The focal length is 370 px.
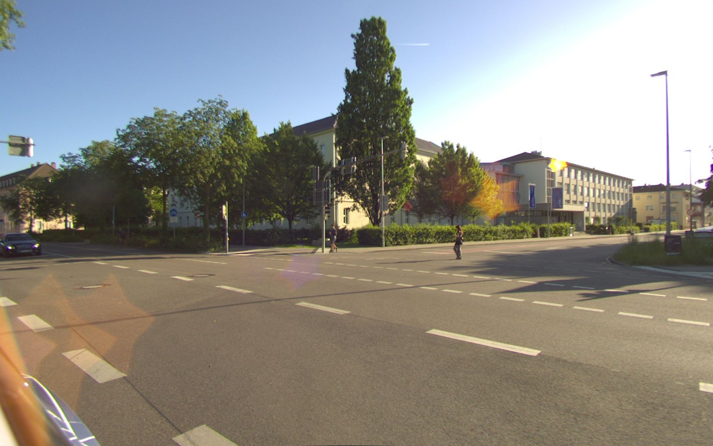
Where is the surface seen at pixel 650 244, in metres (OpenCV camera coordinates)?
(15.62, 1.15, 19.31)

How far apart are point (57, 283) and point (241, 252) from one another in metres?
15.4

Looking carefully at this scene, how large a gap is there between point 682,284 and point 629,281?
4.15ft

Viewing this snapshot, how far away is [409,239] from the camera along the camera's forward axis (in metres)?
32.1

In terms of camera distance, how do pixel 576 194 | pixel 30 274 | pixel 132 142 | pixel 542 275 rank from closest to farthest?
pixel 542 275 → pixel 30 274 → pixel 132 142 → pixel 576 194

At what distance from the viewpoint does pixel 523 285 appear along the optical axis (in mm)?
9923

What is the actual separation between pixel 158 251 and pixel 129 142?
8.46m

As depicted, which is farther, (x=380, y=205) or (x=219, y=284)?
(x=380, y=205)

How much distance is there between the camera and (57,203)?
4955 cm

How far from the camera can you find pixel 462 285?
9.89m

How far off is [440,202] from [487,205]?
5463 mm

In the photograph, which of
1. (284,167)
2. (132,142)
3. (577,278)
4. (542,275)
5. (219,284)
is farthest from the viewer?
(284,167)

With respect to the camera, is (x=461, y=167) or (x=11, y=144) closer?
(x=11, y=144)

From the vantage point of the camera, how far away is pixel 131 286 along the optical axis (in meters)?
9.88

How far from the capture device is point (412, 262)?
1745 cm

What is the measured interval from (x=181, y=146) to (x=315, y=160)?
510 inches

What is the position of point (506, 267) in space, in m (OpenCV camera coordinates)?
(6.52, 1.84, 15.57)

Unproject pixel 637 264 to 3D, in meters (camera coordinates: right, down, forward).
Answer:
(13.00, 1.87, 16.81)

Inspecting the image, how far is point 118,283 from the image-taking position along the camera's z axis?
1053cm

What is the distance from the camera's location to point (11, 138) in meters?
17.2

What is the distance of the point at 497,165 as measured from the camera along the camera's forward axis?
69.9 metres

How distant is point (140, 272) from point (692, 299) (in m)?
15.9

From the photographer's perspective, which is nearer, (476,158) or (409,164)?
(409,164)
